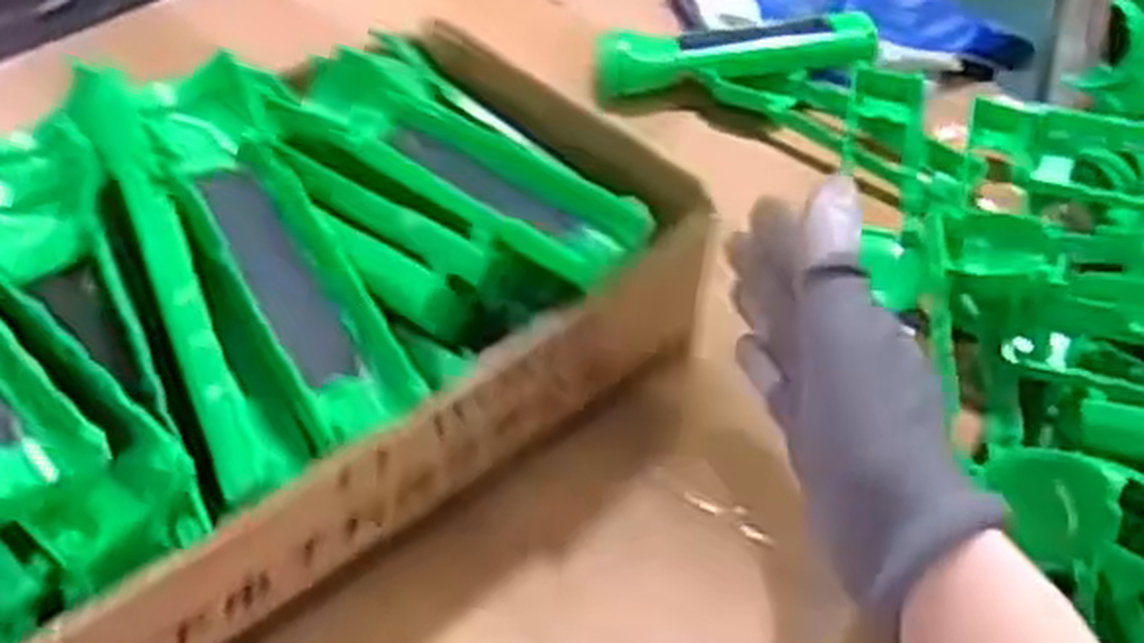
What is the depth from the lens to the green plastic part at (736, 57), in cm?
70.6
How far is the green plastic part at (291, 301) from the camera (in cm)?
42.6
